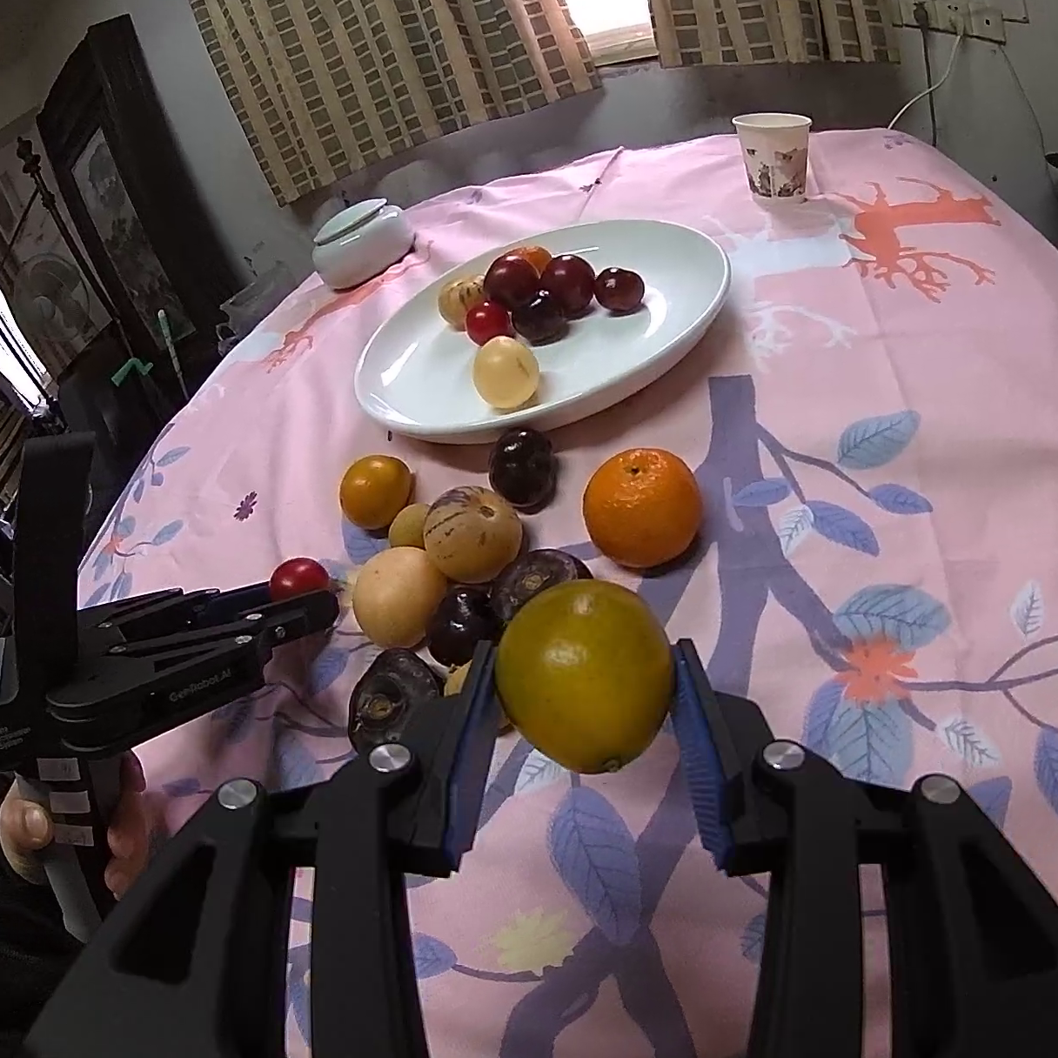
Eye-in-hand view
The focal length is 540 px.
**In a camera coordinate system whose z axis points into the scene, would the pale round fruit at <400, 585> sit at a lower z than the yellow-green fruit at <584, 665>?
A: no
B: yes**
A: no

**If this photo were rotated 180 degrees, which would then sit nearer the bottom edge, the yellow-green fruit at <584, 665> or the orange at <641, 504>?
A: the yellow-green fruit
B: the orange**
B: the orange

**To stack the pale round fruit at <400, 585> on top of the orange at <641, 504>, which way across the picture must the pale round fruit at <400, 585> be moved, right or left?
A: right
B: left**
A: right

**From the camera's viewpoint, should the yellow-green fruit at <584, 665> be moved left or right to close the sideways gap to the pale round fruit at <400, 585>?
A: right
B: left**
B: left

